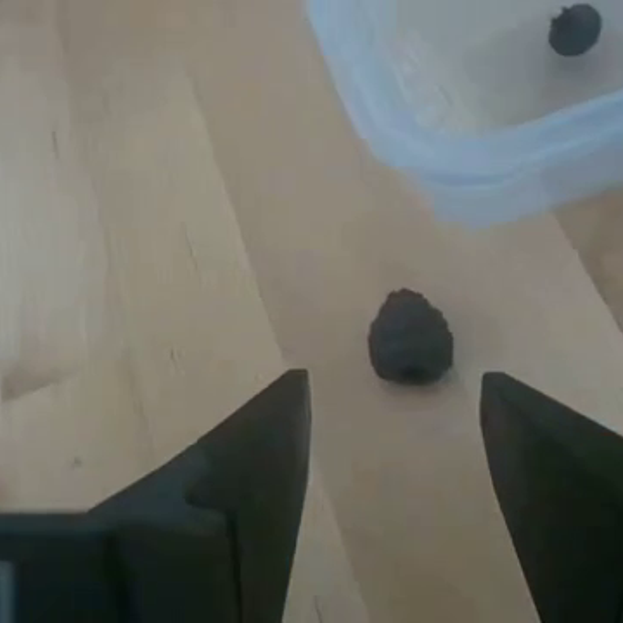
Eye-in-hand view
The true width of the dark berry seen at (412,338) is 0.9 inches.
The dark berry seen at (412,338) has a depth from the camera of 6.0 inches.
